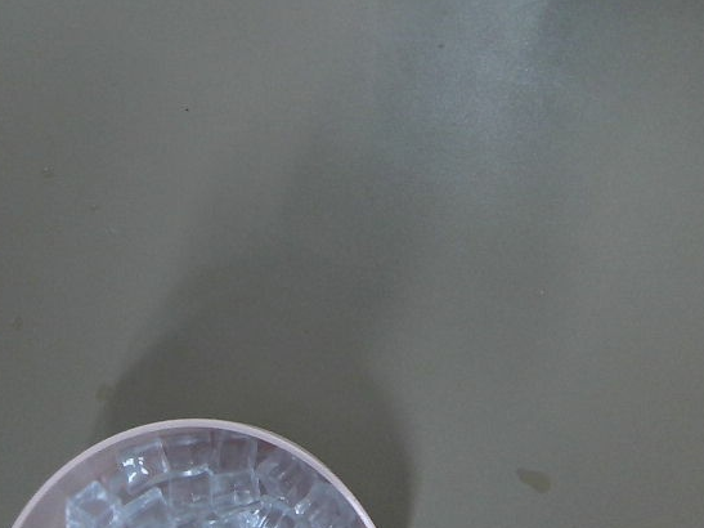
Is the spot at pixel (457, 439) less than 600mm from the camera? yes
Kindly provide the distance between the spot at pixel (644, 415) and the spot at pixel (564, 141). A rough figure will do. 182mm
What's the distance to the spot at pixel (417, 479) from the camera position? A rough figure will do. Looks like 376mm.
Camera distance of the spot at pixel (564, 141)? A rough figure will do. I'd estimate 394mm.
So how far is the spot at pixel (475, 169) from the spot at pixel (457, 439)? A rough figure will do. They're about 174mm apart.
